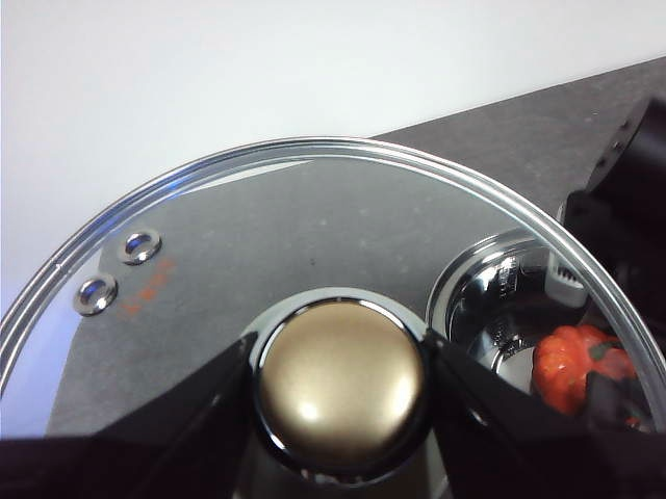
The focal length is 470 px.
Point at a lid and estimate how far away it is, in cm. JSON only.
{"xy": [248, 228], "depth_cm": 75.4}
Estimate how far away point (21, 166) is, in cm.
76.2
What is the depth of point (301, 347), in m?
0.102
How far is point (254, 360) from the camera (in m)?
0.110
